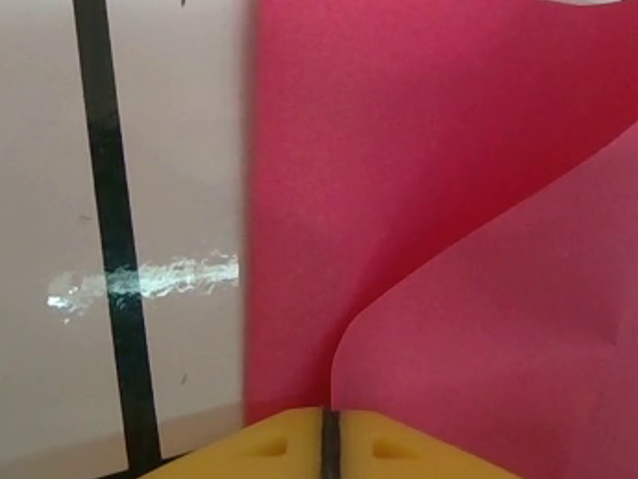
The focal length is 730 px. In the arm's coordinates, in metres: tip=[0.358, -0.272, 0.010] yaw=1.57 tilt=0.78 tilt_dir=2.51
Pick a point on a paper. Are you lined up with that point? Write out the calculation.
Paper: at (494, 265)
Going straight down, the gripper lands at: (317, 443)
Offset right in the picture ~ 0.026 m
Offset up in the picture ~ 0.024 m
Picture right, in the arm's axes = (cos(yaw), sin(yaw)) = (cos(1.57), sin(1.57)) = (0.001, 1.000)
Picture up, in the arm's axes = (-sin(yaw), cos(yaw)) = (-1.000, 0.001)
Move = offset right * picture right + offset up * picture up = 0.026 * (0.001, 1.000) + 0.024 * (-1.000, 0.001) = (-0.024, 0.026) m
New position = tip + move = (0.358, -0.272) + (-0.024, 0.026) = (0.334, -0.246) m
Length of the move = sqrt((-0.024)**2 + 0.026**2) = 0.035 m
Lined up (within 0.02 m)? 0.035 >= 0.02, so no
